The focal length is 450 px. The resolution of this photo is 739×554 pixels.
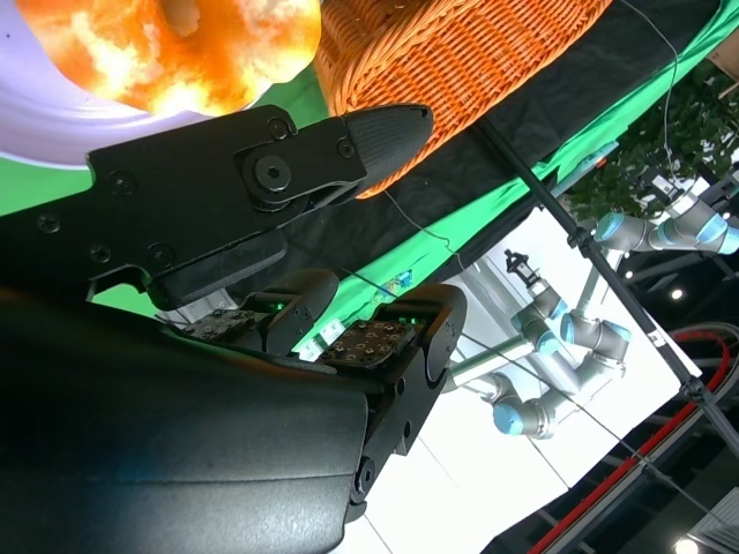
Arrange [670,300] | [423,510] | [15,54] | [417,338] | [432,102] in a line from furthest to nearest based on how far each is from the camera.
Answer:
[670,300] → [423,510] → [432,102] → [15,54] → [417,338]

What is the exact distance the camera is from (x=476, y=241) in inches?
45.14

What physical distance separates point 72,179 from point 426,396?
25.3 cm

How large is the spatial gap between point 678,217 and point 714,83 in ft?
6.177

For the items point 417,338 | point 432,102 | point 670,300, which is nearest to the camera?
point 417,338

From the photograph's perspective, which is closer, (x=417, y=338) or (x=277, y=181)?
(x=277, y=181)

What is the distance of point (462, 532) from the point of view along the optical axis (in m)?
2.022

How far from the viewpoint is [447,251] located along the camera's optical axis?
1010mm

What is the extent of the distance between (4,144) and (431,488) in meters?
2.165

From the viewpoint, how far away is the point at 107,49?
0.154 m

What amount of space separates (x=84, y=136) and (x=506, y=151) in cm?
68.7

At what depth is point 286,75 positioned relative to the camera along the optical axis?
6.60 inches

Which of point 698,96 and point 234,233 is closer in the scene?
point 234,233

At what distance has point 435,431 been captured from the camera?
2101 mm

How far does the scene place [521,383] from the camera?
1.968m

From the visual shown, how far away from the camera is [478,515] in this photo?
204.0 centimetres

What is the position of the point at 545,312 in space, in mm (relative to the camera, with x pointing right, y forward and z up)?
(491, 1311, -107)

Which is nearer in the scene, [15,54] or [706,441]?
[15,54]

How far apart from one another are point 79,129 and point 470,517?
2236 millimetres

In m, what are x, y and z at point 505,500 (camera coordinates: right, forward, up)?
(0.585, 2.046, -1.034)

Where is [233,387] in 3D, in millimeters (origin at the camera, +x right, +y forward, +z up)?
(-19, 59, -15)

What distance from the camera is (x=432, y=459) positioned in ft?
6.827

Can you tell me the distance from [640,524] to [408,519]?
3.729ft
